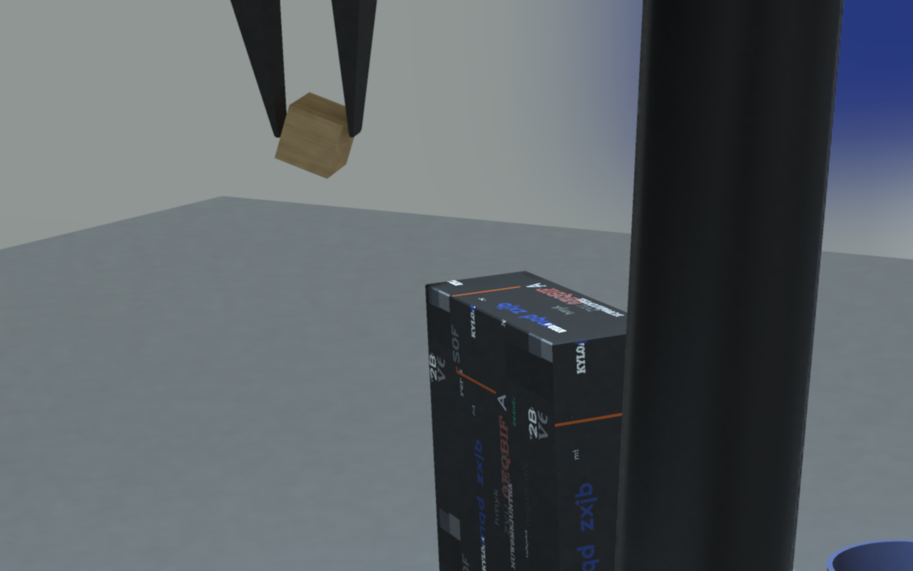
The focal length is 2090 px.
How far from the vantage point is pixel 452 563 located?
1.211 m

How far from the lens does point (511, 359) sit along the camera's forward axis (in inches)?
43.12

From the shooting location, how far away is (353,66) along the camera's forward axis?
110.3 centimetres

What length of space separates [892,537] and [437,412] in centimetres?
255.5

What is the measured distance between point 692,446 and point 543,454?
0.464 m

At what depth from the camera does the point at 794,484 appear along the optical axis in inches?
24.75

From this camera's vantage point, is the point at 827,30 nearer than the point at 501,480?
Yes

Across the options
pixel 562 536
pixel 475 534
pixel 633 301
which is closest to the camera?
pixel 633 301

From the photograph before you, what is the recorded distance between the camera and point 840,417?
4.346m

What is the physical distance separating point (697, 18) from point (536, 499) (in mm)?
557

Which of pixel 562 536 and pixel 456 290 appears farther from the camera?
pixel 456 290

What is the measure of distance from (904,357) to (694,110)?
170.49 inches

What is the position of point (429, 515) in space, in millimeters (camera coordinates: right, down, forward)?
(-49, 423, 3843)

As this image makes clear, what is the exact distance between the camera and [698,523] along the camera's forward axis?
620mm

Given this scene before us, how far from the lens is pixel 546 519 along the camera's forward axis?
1.079m

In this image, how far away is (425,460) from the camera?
4.179 meters

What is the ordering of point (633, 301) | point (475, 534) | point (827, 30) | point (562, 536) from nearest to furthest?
1. point (827, 30)
2. point (633, 301)
3. point (562, 536)
4. point (475, 534)

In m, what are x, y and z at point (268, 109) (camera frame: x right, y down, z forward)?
(-0.101, -0.095, 1.127)

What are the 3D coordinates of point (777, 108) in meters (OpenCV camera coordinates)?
(0.087, -0.048, 0.569)

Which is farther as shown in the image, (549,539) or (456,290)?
(456,290)

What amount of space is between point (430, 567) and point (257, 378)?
1.391 meters

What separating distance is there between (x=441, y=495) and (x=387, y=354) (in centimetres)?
383.0

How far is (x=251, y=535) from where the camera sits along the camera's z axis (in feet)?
12.398
